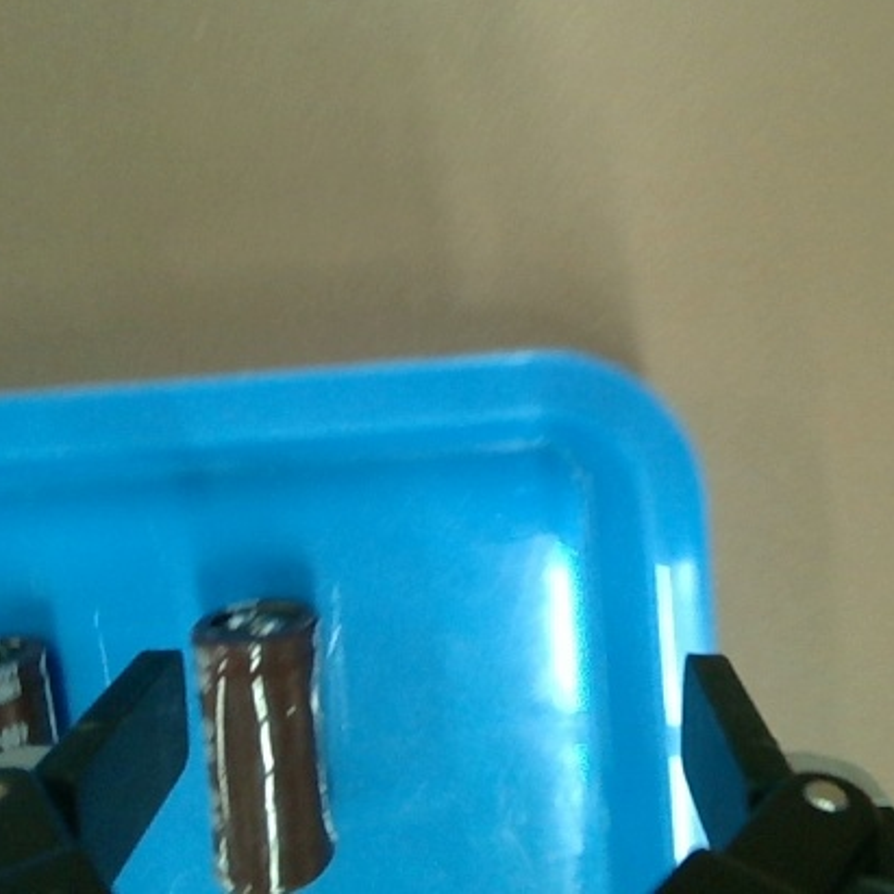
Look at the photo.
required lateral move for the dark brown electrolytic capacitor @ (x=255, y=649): left
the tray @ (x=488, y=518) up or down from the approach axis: up
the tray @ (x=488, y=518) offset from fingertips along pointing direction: 0.05 m
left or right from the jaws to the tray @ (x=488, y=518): right
